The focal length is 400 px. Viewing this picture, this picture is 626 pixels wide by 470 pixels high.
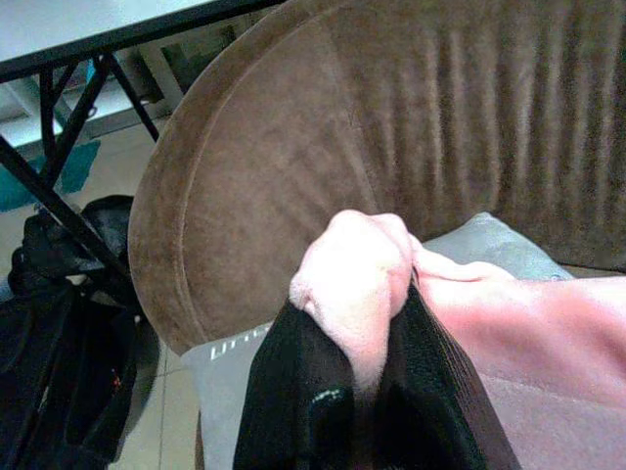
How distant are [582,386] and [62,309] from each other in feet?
3.319

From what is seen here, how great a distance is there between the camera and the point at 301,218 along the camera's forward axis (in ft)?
1.582

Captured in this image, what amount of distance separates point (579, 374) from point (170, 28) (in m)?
0.589

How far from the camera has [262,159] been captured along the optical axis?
44.4 centimetres

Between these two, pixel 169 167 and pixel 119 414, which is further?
pixel 119 414

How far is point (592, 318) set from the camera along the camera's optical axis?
0.088 metres

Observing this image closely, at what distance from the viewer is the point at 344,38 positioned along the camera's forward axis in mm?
449

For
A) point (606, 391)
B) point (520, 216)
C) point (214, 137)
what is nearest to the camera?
point (606, 391)

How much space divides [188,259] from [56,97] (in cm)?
54.7

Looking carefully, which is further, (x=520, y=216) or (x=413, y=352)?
(x=520, y=216)

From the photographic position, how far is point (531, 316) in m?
0.095

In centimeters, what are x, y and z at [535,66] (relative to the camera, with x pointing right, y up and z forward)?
(23.3, 17.8, 42.6)

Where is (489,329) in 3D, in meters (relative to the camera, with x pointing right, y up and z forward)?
(0.042, -0.023, 0.098)

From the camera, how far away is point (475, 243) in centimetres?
43.2

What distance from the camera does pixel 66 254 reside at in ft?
3.080

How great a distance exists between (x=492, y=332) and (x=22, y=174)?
2.765 feet

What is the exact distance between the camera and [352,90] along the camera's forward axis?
1.510 ft

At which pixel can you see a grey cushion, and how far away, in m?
[489,244], 0.427 m
